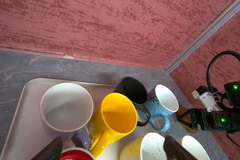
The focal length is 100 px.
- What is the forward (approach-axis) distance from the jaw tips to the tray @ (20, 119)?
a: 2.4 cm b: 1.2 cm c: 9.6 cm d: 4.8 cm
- c
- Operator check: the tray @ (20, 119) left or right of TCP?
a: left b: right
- a
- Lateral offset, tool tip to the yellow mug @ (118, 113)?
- 1.6 cm right.
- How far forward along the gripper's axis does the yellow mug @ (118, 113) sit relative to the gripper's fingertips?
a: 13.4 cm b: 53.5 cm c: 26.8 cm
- a
